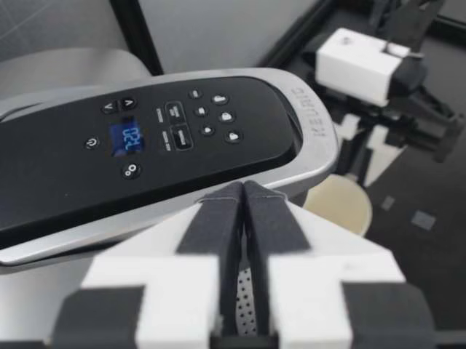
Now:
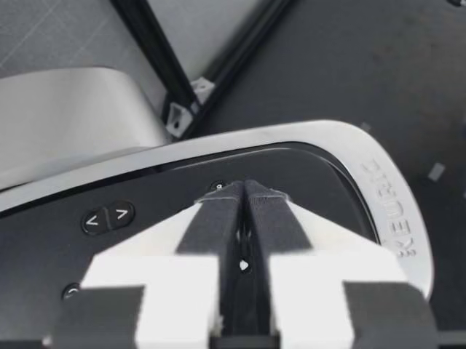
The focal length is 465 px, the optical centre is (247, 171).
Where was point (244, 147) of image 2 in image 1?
[213, 76]
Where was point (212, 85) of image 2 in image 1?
hidden
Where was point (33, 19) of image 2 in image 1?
[71, 44]
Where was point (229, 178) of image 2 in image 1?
[202, 89]
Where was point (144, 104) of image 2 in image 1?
[147, 73]
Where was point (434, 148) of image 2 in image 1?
[382, 185]
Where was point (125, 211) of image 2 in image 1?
[131, 102]
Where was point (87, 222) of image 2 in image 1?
[105, 107]
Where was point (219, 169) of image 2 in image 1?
[195, 84]
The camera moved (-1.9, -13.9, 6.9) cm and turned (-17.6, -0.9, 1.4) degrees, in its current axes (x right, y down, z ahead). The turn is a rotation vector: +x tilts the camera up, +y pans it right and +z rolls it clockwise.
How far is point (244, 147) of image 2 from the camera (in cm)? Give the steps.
Match in image 1: (213, 76)
Lens distortion: small
Without the rotation = (213, 76) rotated by (17.6, 0.9, -1.4) degrees = (212, -87)
Shift in y = -87 - 147 = -234 px
Pixels from centre = -87 - 171 = -258 px
Depth = (focal length × move down - pixels from centre × move ahead) / shift = (465 × (-13.9) - (-258) × 6.9) / (-234) = (-6463.5 - (-1780.2)) / (-234) = -4683.3 / (-234) = 20.0 cm
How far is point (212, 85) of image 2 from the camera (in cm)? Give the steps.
Match in image 1: hidden, so can't triangulate
Estimated depth ≈ 52.6 cm
